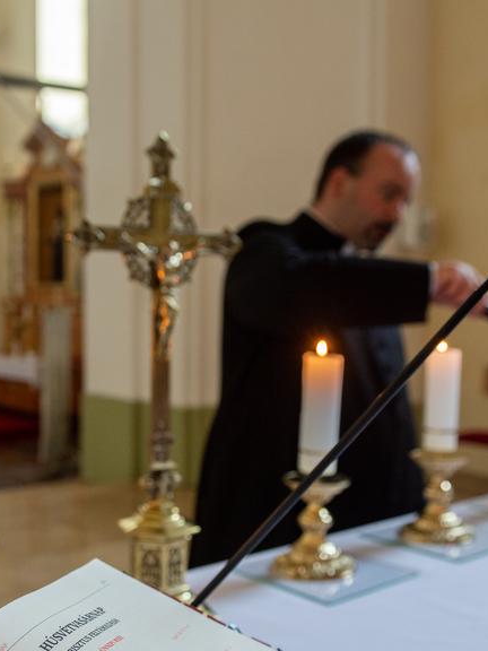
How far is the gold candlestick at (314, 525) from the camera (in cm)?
145.9
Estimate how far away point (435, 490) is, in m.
1.689
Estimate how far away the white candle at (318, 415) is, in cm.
140.6
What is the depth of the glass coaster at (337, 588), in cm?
142.4
